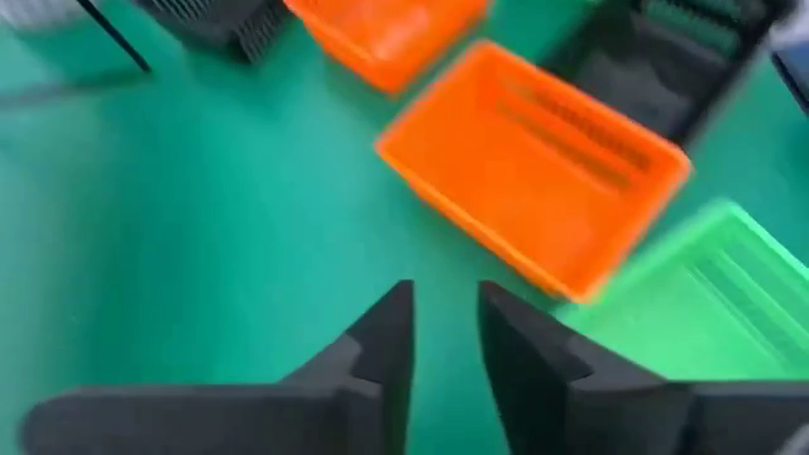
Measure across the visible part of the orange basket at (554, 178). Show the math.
Actual size ~ 15.7 cm
Edges: (435, 85), (638, 240)
Size in pixels = sqrt((638 - 435)**2 + (240 - 85)**2) = 255 px
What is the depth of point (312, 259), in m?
0.299
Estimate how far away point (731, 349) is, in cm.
24.9
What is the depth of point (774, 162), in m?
0.292
